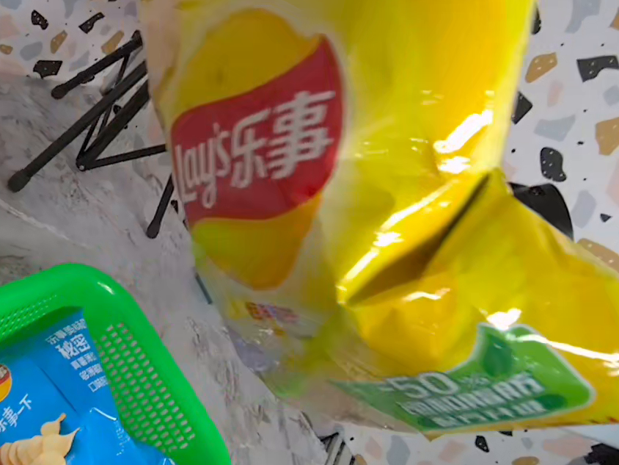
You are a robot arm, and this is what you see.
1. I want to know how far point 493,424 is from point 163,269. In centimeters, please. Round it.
I'd say 61 centimeters.
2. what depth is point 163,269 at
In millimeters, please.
701 millimeters, roughly.
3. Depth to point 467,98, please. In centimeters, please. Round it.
It's about 13 centimeters away.
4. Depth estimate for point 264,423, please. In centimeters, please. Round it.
71 centimeters, roughly.
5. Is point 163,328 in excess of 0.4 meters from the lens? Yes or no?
Yes.
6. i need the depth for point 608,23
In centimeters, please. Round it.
79 centimeters or so.
